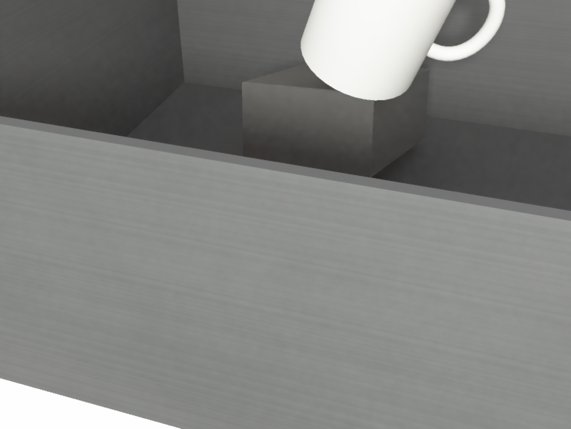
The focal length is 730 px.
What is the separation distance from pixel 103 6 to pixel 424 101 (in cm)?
26.8

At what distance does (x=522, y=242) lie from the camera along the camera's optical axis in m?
0.256

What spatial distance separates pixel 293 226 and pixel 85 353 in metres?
0.155

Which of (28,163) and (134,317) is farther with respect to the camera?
(134,317)

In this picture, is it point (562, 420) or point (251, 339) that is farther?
point (251, 339)

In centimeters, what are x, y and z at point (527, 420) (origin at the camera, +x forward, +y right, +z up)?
(30.2, 10.1, -8.6)

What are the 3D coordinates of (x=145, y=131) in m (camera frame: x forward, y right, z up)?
(0.650, -0.126, 0.074)

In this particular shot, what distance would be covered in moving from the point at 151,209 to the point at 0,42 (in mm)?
231

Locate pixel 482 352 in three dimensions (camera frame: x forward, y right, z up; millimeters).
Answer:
(290, 78, -55)

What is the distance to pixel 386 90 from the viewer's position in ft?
1.565

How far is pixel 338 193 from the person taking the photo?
0.885 feet

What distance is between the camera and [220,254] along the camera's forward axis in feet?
1.005

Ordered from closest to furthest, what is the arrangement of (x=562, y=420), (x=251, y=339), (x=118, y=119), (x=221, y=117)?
1. (x=562, y=420)
2. (x=251, y=339)
3. (x=118, y=119)
4. (x=221, y=117)

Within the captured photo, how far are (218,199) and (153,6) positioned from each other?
410 millimetres

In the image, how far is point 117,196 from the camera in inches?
12.09

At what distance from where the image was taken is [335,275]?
0.292 metres

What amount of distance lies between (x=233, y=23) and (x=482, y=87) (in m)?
0.238

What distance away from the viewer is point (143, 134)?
646 millimetres

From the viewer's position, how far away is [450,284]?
0.276m

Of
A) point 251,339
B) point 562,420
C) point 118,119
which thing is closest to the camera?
point 562,420

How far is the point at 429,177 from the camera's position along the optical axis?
584 millimetres

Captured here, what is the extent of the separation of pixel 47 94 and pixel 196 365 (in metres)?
0.266
